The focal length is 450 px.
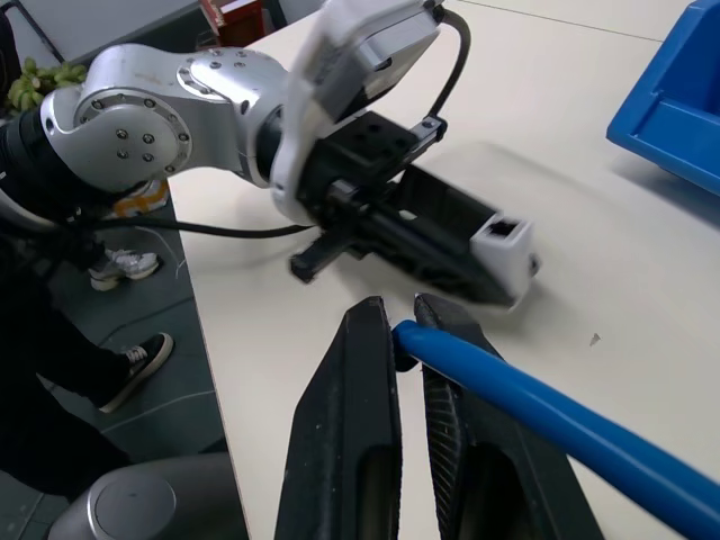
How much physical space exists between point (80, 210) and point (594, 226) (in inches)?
11.49

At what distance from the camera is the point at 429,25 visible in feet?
0.529

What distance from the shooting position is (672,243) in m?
0.215

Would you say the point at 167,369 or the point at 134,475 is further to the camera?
the point at 167,369

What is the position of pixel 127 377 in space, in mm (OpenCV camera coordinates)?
(-588, 279, 1146)

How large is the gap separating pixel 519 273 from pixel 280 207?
0.112 meters

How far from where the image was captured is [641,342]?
187 mm

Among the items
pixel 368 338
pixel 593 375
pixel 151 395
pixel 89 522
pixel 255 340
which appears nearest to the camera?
pixel 368 338

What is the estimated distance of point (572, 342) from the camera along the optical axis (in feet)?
0.638

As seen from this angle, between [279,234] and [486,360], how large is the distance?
249mm

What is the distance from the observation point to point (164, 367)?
3.933 ft

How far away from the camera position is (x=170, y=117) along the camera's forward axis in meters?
0.224

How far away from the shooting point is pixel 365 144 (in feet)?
0.660

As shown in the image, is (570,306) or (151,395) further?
(151,395)

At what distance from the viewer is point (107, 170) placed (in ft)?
0.791

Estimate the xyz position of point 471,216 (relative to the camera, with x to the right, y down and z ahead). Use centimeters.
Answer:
(5.1, -2.3, 19.4)

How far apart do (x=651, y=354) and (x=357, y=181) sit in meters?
0.143

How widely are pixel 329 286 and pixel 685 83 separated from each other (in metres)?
0.212

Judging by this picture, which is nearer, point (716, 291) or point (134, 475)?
point (716, 291)

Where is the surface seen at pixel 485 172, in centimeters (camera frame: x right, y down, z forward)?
(8.5, -6.3, 28.6)

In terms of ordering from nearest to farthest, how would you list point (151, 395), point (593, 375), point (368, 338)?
1. point (368, 338)
2. point (593, 375)
3. point (151, 395)

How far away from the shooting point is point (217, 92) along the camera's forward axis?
0.741ft

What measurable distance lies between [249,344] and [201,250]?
10.3cm
